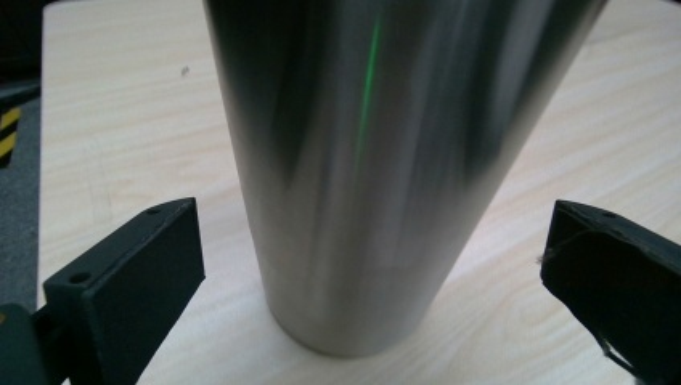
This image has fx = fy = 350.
The 3D distance between pixel (411, 363) and pixel (241, 77) comes to 136mm.
Of pixel (577, 95) and pixel (408, 167), the more distant from the viewpoint is pixel (577, 95).
From where the picture was taken, pixel (241, 77) is about 77mm away.
The range from the camera to pixel (413, 74) is 64mm.
The actual distance between pixel (413, 74) and pixel (158, 178) is close to 204mm.
